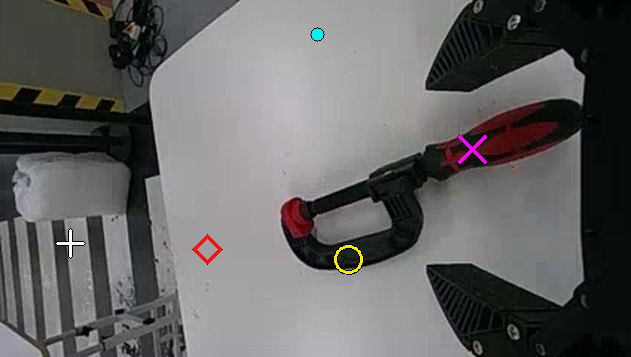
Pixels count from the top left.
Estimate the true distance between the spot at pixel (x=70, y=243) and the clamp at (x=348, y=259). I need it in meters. ~3.437 m
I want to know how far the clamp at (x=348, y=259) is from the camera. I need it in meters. ~0.244 m
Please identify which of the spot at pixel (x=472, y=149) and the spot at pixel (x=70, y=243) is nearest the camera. the spot at pixel (x=472, y=149)
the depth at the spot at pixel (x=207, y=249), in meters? ~0.373 m
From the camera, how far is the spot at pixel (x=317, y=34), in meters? ~0.269 m
